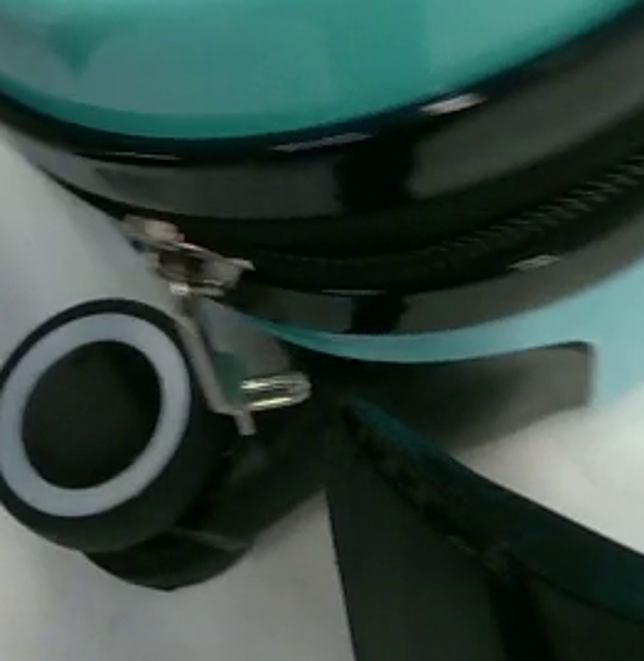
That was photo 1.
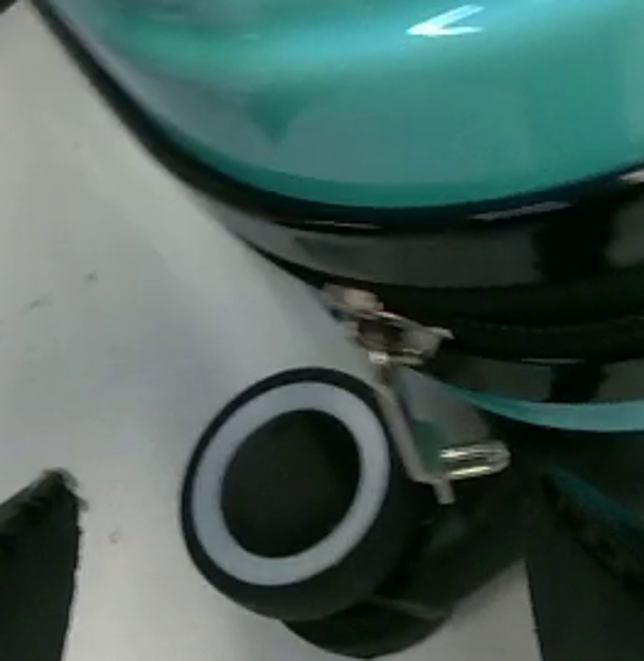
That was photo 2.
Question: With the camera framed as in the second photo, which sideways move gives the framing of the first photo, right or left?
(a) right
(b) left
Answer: a

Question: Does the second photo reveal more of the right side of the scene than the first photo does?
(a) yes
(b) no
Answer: b

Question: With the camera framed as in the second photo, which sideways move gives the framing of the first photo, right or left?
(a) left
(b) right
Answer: b

